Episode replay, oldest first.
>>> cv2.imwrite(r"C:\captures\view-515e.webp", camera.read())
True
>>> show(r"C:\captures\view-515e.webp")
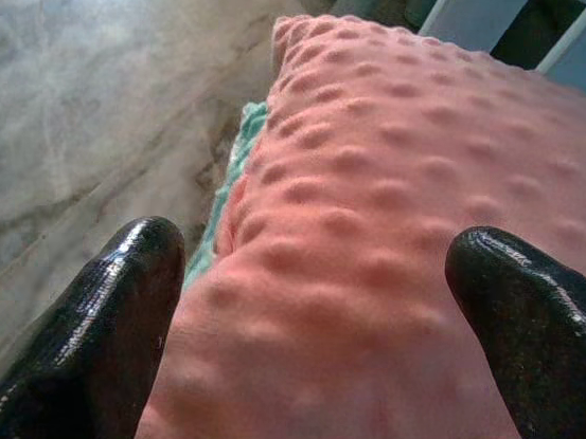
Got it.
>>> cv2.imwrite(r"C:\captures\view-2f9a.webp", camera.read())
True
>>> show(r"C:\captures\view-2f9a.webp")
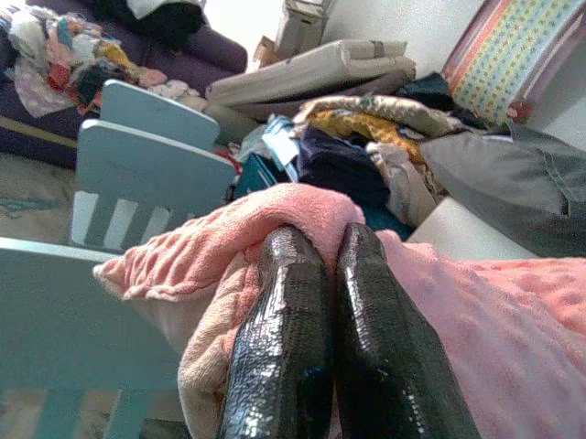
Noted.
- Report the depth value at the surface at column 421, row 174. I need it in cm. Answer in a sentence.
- In camera coordinates, the surface at column 421, row 174 has a depth of 88.0cm.
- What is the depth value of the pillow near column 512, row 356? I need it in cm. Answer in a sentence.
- The distance from the camera to the pillow near column 512, row 356 is 12.7cm.
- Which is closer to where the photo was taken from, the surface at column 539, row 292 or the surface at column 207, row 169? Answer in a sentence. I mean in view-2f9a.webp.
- Comparing how far the surface at column 539, row 292 and the surface at column 207, row 169 are from the camera, the nearer is the surface at column 539, row 292.
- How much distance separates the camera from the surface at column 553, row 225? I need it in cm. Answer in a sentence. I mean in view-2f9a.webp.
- Along the camera's viewing axis, the surface at column 553, row 225 is 45.9cm out.
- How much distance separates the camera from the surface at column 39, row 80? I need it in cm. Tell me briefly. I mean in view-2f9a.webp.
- The surface at column 39, row 80 sits 146.1cm from the camera.
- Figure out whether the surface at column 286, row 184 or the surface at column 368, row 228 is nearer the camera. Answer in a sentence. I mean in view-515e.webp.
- Comparing the surface at column 368, row 228 and the surface at column 286, row 184, the smaller distance from the camera belongs to the surface at column 368, row 228.
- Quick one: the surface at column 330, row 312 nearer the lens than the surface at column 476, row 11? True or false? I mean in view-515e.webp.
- true
